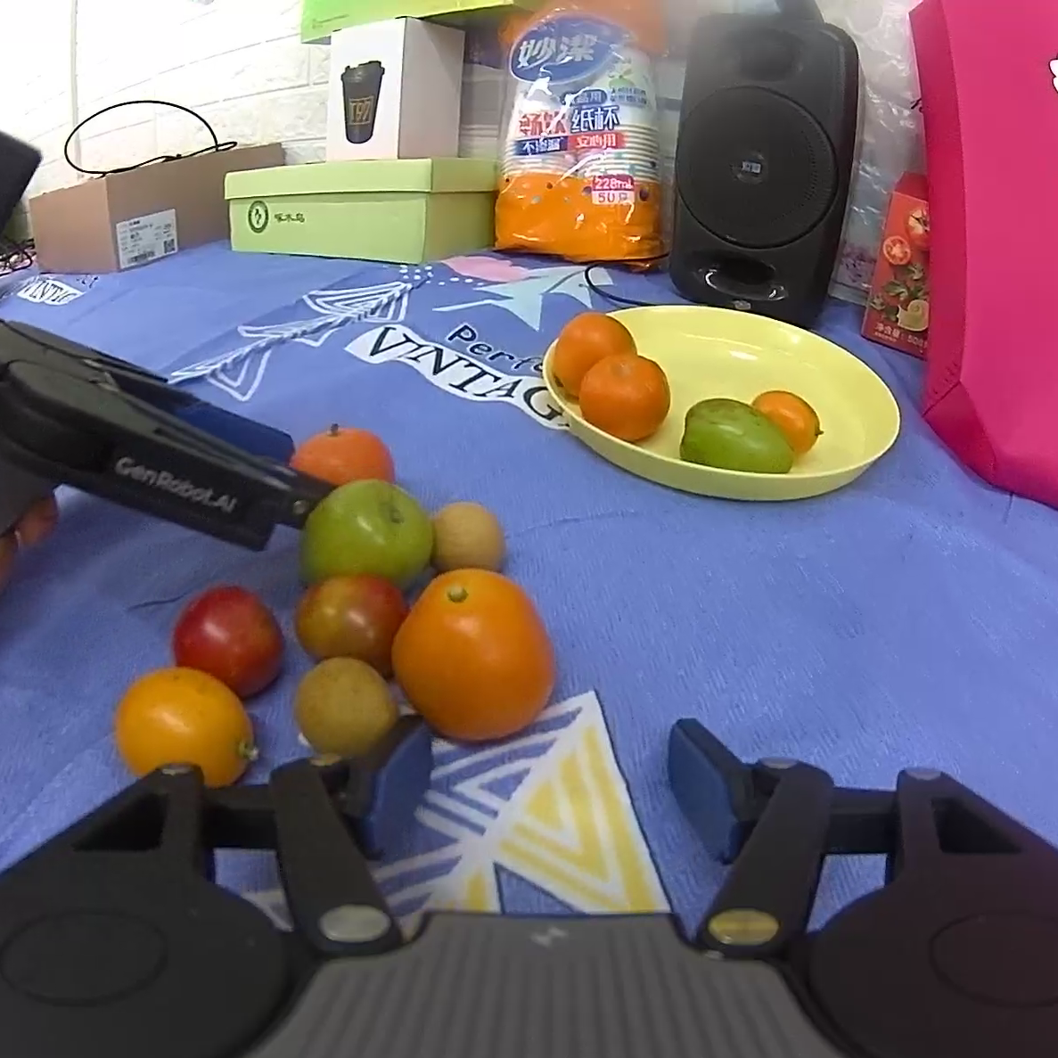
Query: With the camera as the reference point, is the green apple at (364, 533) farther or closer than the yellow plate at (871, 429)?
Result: Closer.
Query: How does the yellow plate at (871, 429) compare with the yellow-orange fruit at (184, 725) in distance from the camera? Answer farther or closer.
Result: Farther.
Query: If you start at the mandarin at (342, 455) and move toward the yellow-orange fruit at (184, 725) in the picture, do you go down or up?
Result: Down.
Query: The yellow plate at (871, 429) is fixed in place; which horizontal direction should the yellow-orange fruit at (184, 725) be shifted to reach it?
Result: Right.
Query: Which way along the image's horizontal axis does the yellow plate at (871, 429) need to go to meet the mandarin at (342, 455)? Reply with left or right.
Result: Left.
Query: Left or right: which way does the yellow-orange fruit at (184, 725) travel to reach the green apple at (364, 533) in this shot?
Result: Right.
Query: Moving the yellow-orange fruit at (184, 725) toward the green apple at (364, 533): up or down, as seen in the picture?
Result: Up.
